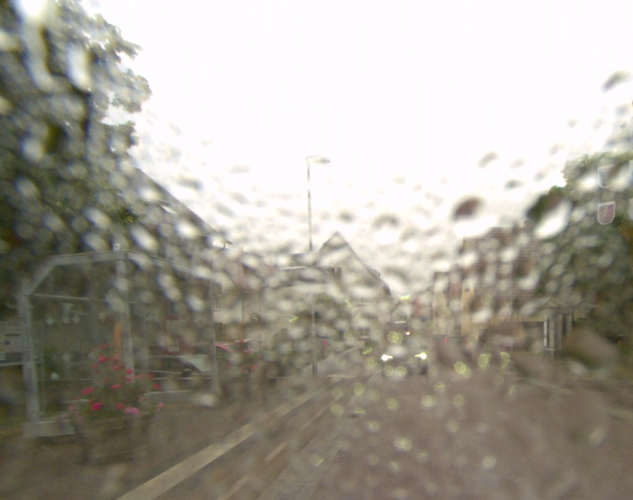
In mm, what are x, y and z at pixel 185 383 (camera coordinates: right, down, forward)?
(-2850, 3070, 11243)

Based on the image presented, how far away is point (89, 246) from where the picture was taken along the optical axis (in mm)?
10466

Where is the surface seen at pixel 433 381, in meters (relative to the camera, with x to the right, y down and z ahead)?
(3.69, 4.08, 14.26)

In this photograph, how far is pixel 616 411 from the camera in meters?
8.15

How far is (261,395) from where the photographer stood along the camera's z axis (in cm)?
974

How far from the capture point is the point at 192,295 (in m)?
27.5

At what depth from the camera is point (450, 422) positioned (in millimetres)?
7793

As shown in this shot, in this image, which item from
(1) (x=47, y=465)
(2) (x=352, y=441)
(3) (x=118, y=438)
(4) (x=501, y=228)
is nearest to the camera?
(3) (x=118, y=438)

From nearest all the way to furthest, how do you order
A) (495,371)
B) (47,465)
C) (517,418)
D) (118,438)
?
(118,438)
(47,465)
(517,418)
(495,371)

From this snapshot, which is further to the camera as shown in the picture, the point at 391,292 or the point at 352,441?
the point at 391,292

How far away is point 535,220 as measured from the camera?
128 feet

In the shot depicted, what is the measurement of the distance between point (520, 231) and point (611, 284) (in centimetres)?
2298

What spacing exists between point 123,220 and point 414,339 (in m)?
13.9

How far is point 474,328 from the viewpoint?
123 feet

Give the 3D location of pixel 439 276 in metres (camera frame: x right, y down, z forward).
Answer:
(20.58, 4.17, 76.99)

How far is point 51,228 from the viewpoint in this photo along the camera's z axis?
923 cm

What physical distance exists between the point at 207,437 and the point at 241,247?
164ft

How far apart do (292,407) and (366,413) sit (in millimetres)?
1562

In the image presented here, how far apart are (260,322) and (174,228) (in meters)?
22.9

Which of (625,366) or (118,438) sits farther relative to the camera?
(625,366)

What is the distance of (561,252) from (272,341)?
1028 inches

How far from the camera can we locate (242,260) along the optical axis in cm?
5378
